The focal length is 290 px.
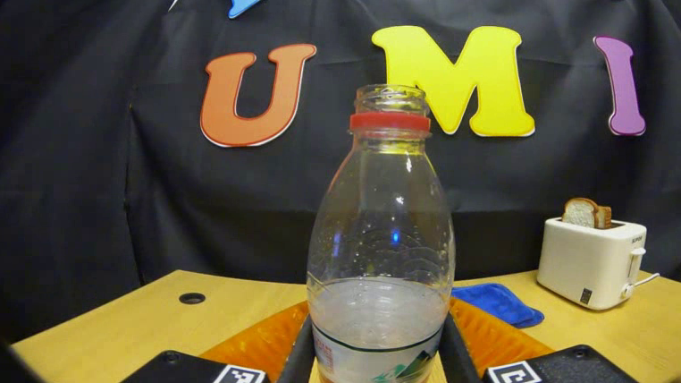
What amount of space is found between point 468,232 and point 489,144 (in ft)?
0.640

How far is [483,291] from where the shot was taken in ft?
1.304

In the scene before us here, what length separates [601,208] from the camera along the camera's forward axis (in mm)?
322

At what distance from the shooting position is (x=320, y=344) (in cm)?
9.9

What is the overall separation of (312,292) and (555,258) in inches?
19.38

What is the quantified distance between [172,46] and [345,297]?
34.42 inches

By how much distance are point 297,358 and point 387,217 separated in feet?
0.234

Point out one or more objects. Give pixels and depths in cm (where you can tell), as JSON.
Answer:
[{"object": "bottle", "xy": [381, 267], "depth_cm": 8.7}, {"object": "blue towel", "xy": [497, 303], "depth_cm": 34.8}, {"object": "toaster", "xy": [591, 262], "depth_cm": 29.3}, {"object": "table", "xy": [123, 324]}]

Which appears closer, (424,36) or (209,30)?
(424,36)

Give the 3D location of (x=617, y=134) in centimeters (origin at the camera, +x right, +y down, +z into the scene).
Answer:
(59.9, -13.8, 38.4)

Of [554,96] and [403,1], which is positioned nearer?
[554,96]

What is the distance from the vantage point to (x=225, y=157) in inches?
22.43

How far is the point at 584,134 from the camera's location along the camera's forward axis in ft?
1.362

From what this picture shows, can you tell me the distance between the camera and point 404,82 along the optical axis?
50.7 cm

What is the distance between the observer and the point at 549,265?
15.75 inches

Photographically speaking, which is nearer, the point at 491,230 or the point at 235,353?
the point at 235,353

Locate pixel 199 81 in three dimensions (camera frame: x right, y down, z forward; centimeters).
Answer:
(-36.3, -30.0, 59.8)

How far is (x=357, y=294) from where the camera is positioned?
0.088 metres
